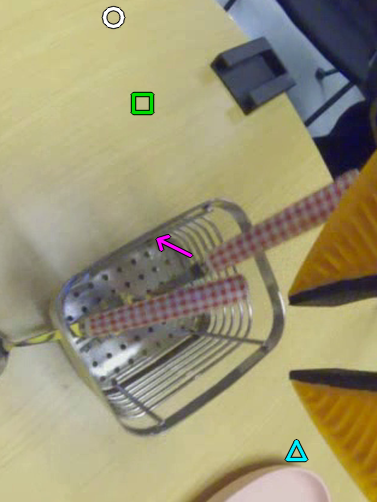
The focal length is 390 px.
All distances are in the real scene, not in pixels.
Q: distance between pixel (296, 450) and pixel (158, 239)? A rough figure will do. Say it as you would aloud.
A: Twenty-three centimetres
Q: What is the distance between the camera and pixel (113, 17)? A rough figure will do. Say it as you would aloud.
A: Twenty-eight centimetres
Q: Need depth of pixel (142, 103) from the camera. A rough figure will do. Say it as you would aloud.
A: Twenty-eight centimetres
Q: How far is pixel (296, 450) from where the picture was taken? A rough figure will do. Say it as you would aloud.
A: Twenty-nine centimetres
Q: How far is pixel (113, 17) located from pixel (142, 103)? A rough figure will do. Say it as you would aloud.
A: Nine centimetres
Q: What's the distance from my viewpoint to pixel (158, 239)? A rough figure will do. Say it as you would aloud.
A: Twenty-six centimetres
